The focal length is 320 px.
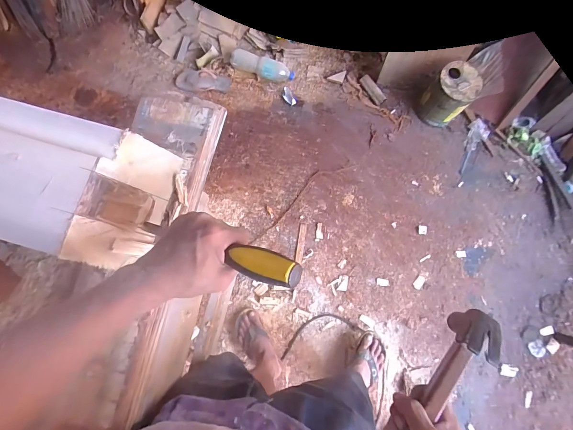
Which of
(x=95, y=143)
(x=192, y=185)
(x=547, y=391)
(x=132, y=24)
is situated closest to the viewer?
(x=95, y=143)

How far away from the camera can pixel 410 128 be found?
4.551 feet

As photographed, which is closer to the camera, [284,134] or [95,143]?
[95,143]

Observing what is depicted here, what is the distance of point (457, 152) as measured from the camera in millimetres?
1384

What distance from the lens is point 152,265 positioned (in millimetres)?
323

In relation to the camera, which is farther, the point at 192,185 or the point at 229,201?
the point at 229,201

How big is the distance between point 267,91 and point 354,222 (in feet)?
2.283

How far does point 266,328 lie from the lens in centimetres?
120.2

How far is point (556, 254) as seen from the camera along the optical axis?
134.3 centimetres

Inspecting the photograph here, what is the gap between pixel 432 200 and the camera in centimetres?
132.7

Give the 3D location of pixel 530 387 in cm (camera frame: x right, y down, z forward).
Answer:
(92.6, 65.5, 120.5)

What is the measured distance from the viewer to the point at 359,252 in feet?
4.185

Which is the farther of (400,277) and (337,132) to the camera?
(337,132)

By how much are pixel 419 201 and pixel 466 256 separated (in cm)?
28.8

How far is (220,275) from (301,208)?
3.241ft

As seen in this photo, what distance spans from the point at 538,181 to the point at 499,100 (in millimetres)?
396

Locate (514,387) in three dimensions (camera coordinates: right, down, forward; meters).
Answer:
(0.861, 0.651, 1.198)

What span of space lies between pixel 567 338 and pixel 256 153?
1420 mm

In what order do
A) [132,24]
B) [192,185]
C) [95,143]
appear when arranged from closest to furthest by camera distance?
[95,143] → [192,185] → [132,24]

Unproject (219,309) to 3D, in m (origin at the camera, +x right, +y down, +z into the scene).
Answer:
(-0.208, 0.292, 0.981)

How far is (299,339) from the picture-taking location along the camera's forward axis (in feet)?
3.945

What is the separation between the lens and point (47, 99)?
1.412 metres

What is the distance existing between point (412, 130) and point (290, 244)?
730 millimetres
